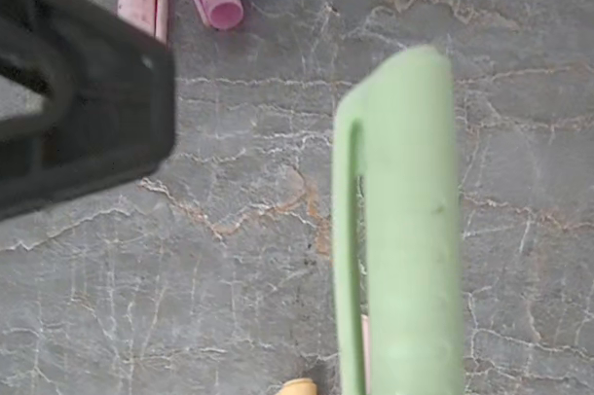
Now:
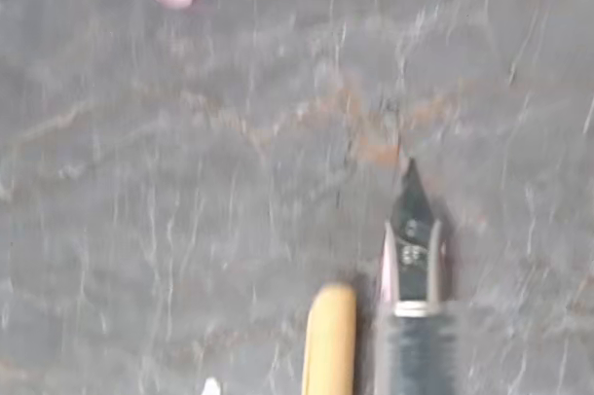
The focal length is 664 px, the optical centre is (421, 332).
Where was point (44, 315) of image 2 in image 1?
out of view
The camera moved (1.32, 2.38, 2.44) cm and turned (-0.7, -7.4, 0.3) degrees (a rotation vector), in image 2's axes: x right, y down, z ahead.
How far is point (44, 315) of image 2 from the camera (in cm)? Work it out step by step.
Match in image 1: out of view, so can't triangulate
Estimated depth ~ 25.8 cm
